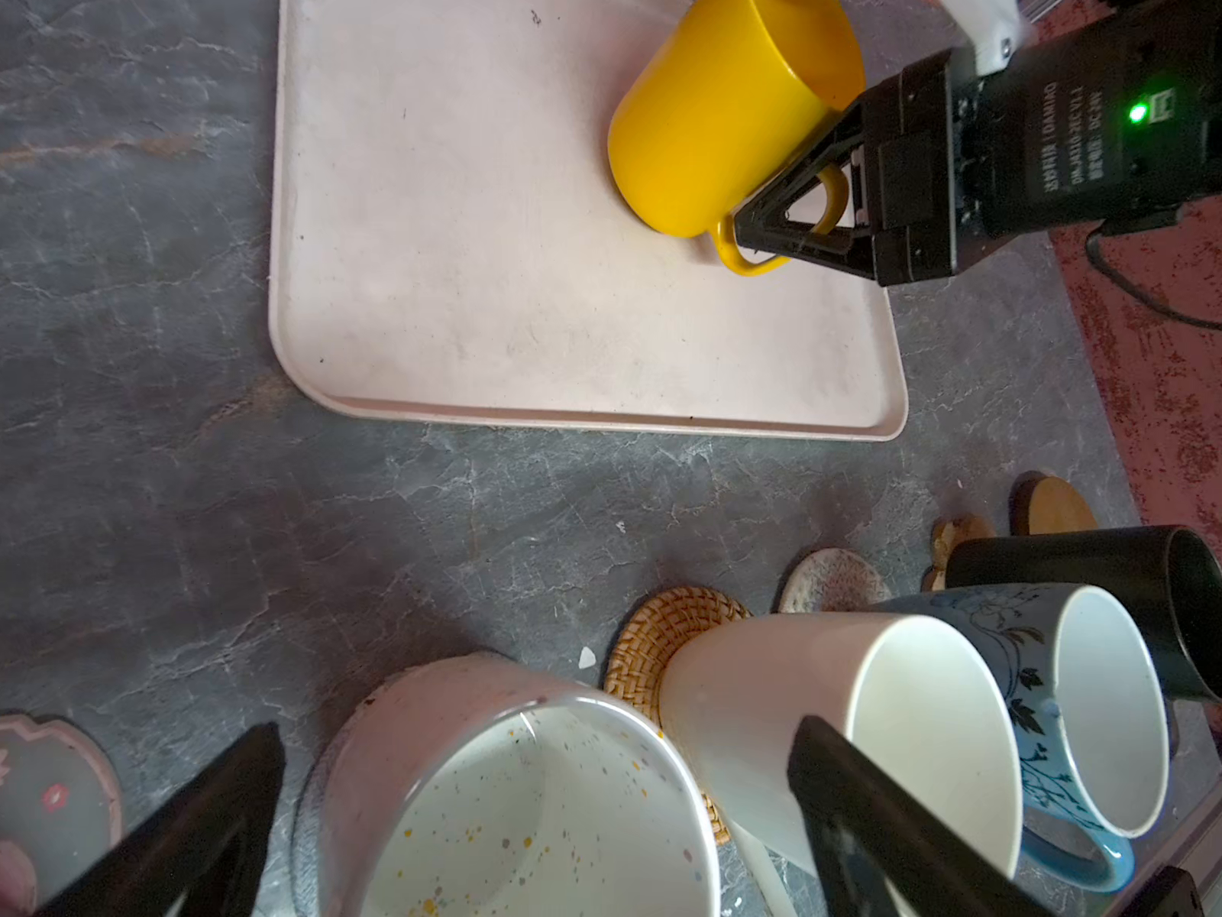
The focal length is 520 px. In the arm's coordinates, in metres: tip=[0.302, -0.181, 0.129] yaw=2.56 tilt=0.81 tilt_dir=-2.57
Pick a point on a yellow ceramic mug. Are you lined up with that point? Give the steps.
Yellow ceramic mug: pixel (753, 74)
Spot straight below the gripper: (494, 729)
Error right in the image: about 0.107 m
Error up in the image: about 0.218 m
Image right, in the arm's axes = (cos(yaw), sin(yaw)) = (cos(2.56), sin(2.56)) = (-0.836, 0.549)
Image up, in the arm's axes = (-sin(yaw), cos(yaw)) = (-0.549, -0.836)
Move = error right * image right + error up * image up = 0.107 * (-0.836, 0.549) + 0.218 * (-0.549, -0.836) = (-0.209, -0.124) m
New position = tip + move = (0.302, -0.181) + (-0.209, -0.124) = (0.093, -0.305) m
Length of the move = sqrt((-0.209)^2 + (-0.124)^2) = 0.243 m
Lined up (within 0.02 m)? 0.243 >= 0.02, so no
